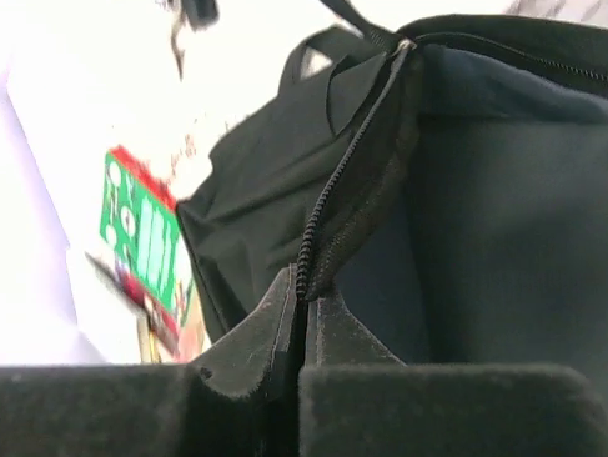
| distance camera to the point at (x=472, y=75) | 23.9 centimeters |
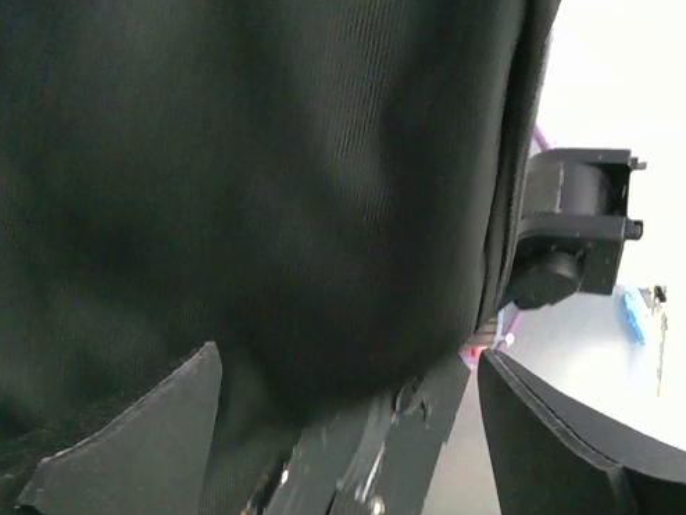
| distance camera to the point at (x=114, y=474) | 8.8 centimeters |
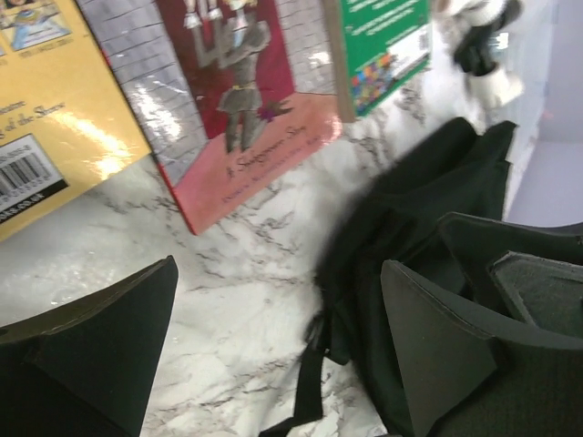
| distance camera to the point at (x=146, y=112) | 16.2 centimeters |
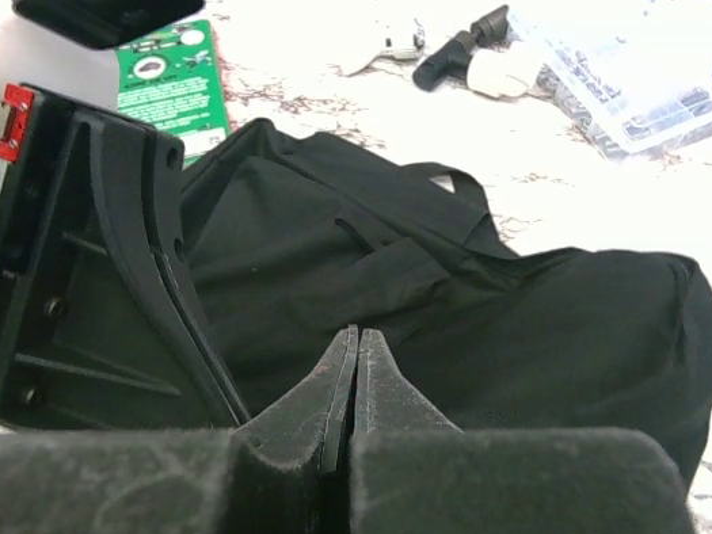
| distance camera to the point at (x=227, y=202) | 40.1 centimeters |
